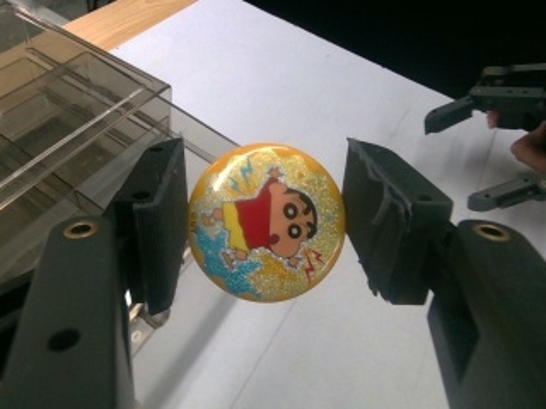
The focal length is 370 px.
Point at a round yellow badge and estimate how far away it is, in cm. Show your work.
Location: (267, 224)
Edge pixels: (267, 144), (267, 300)
Apparent size = 300 - 144 = 156 px
True size ≈ 3.8 cm
Depth = focal length * true size / apparent size = 370 * 3.8 / 156 = 9.0 cm
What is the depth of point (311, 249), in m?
0.088
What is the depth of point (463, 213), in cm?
33.3
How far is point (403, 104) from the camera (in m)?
0.416
